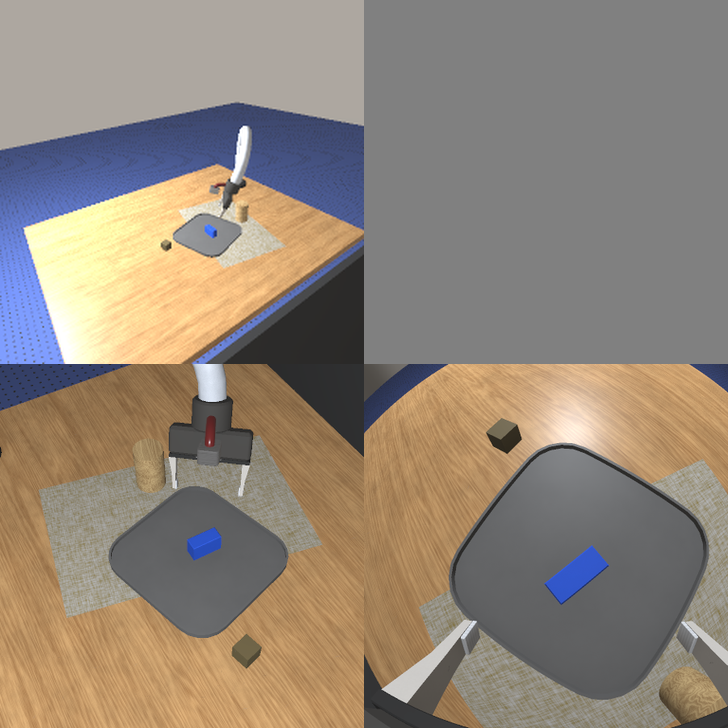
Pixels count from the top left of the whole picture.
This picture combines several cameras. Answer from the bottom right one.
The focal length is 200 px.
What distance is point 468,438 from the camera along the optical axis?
26.2 cm

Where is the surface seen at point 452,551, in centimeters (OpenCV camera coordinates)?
(-11.1, 0.7, 22.4)

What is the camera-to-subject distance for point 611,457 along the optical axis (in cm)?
22.4

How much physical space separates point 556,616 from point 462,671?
135 millimetres

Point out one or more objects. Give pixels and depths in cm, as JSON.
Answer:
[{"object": "block", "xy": [576, 574], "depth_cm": 16.3}, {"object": "tray", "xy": [550, 534], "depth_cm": 20.9}, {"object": "cube", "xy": [504, 435], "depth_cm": 21.6}, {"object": "cylinder", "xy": [690, 695], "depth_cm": 11.0}]

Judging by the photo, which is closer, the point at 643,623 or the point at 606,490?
the point at 643,623

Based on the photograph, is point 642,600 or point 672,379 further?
point 672,379

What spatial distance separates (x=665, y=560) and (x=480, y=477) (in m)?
0.243

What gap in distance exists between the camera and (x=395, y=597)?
22.4cm

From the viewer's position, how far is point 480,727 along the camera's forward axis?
17.4 centimetres

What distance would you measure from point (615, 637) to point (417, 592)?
9.45 inches

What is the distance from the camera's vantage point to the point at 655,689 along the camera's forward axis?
16.0cm

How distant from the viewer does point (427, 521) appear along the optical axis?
0.239 meters

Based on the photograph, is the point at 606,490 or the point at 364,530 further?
the point at 364,530

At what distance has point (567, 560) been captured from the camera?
20.1cm

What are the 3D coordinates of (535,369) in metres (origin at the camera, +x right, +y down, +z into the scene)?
(-0.033, -0.344, 0.290)

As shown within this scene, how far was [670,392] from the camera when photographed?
0.799 feet

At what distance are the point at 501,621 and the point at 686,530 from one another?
22.7 cm
